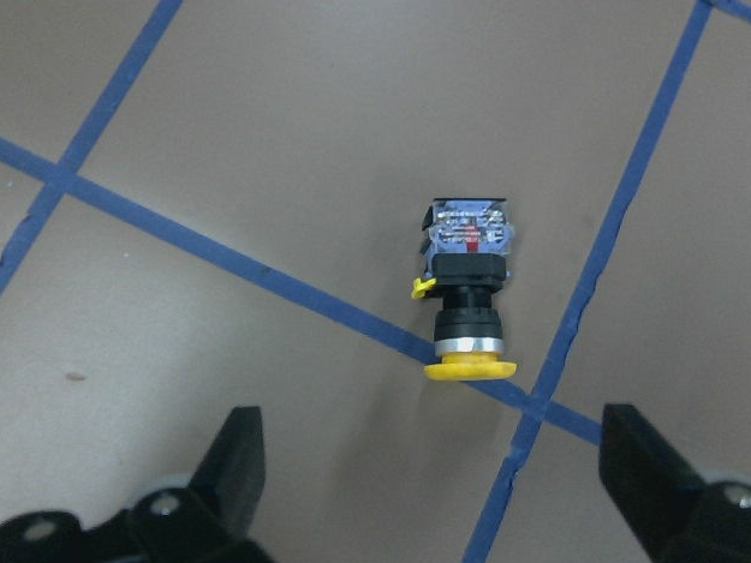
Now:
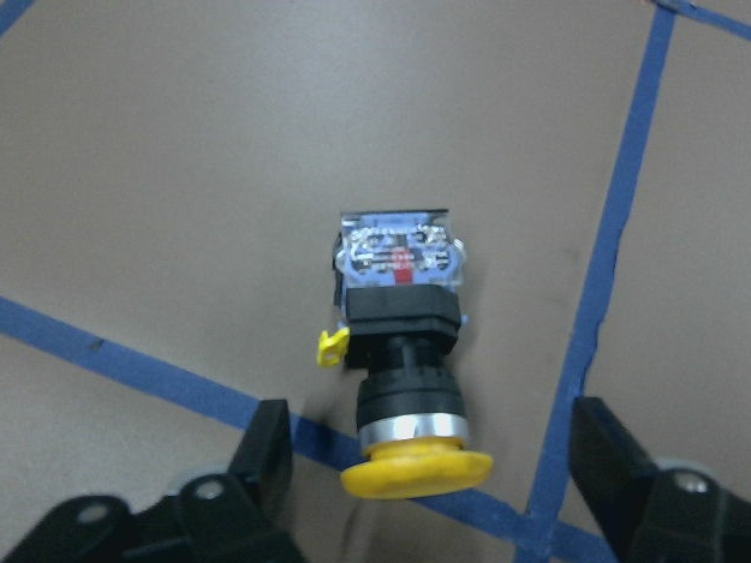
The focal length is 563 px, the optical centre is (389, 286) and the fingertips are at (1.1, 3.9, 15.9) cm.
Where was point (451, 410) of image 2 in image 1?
[495, 335]
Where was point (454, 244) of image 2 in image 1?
[508, 225]
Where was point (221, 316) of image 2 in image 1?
[344, 254]
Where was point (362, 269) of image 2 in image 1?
[445, 239]
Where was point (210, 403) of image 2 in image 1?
[339, 314]
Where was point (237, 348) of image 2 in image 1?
[355, 277]
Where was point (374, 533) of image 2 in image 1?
[436, 398]
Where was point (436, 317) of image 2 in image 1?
[491, 276]
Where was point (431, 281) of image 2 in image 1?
[490, 251]
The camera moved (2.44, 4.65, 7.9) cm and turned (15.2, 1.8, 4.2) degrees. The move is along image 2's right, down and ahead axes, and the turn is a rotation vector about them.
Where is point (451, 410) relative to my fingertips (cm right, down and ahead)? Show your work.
Same point in image 1: (495, 335)
Lens distortion: small
Without the rotation = (495, 335) rotated by (-15.2, -1.8, -4.2) degrees = (492, 484)
Shift in y = 484 − 410 = 74 px
Pixels from centre = 484 − 286 = 198 px
Depth = (focal length × move down − pixels from centre × move ahead) ÷ shift = (563 × 4.65 − 198 × 7.9) ÷ 74 = (2617.95 − 1564.2) ÷ 74 = 1053.75 ÷ 74 = 14.2 cm
Right of the camera = (x − centre x) × depth ÷ focal length = (451 − 389) × 14.2 ÷ 563 = 1.6 cm
Down from the camera = (y − centre y) × depth ÷ focal length = (410 − 286) × 14.2 ÷ 563 = 3.1 cm
From the fingertips = (right, down, depth) − fingertips = (1.6, 3.1, 14.2) − (1.1, 3.9, 15.9) = (0.5, -0.8, -1.7) cm
If I closed now, would that point be between the fingertips? yes
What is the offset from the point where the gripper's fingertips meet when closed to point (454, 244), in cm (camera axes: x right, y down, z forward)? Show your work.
Same point in image 1: (508, 225)
Lens distortion: small
Without the rotation = (508, 225) rotated by (-15.2, -1.8, -4.2) degrees = (491, 367)
Shift in y = 367 − 244 = 123 px
Pixels from centre = 367 − 286 = 81 px
Depth = (focal length × move down − pixels from centre × move ahead) ÷ shift = (563 × 4.65 − 81 × 7.9) ÷ 123 = (2617.95 − 639.9) ÷ 123 = 1978.05 ÷ 123 = 16.1 cm
Right of the camera = (x − centre x) × depth ÷ focal length = (454 − 389) × 16.1 ÷ 563 = 1.9 cm
Down from the camera = (y − centre y) × depth ÷ focal length = (244 − 286) × 16.1 ÷ 563 = -1.2 cm
From the fingertips = (right, down, depth) − fingertips = (1.9, -1.2, 16.1) − (1.1, 3.9, 15.9) = (0.8, -5.1, 0.2) cm
If I closed now, would that point be between the fingertips? no
